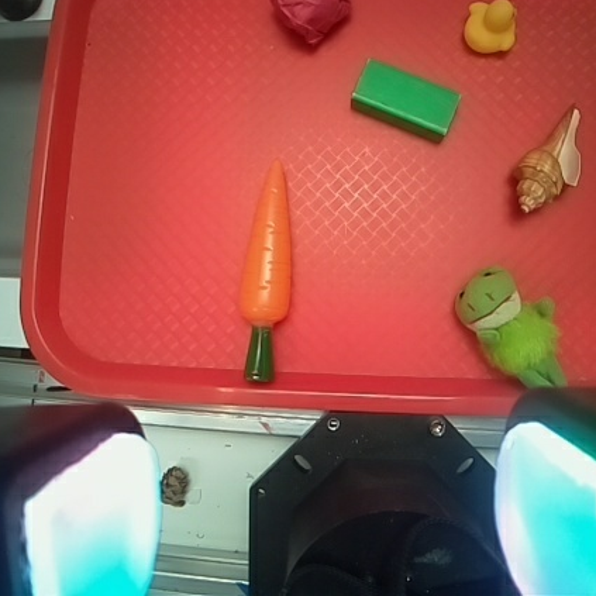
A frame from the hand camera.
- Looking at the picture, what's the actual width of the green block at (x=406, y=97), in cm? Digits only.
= 3.2
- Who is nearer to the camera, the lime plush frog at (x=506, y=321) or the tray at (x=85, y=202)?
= lime plush frog
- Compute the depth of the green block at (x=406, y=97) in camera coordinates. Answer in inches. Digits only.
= 11.0
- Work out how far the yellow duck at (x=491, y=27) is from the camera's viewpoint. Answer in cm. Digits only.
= 28.0
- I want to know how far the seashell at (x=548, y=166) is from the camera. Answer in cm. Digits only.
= 25.8
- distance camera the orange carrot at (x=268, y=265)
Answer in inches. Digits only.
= 10.8
